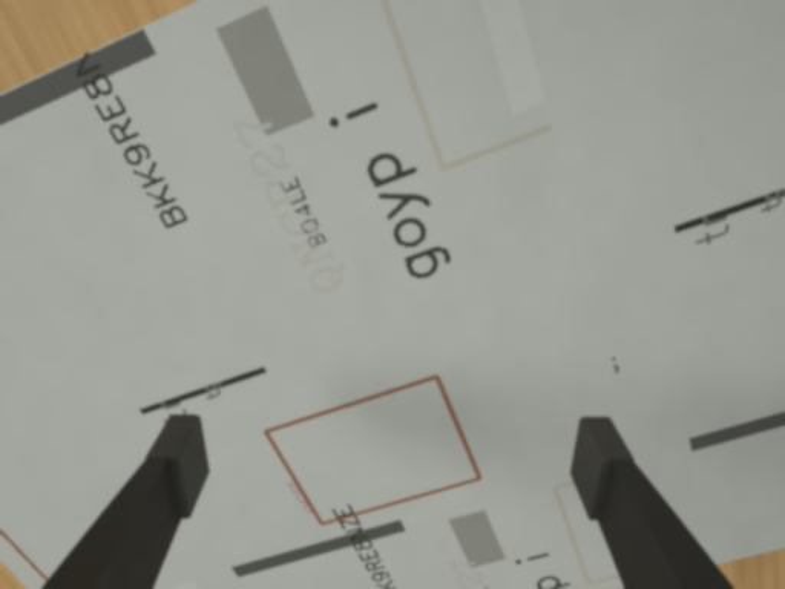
the sheet of paper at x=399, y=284 vert. offset from the tool axis, wrist cam: up by 0.03 m
the point at x=765, y=261 lateral position vs fingertips: right by 0.09 m
the sheet of paper z distance from camera: 0.14 m
end effector to the point at x=765, y=261 axial: 0.03 m
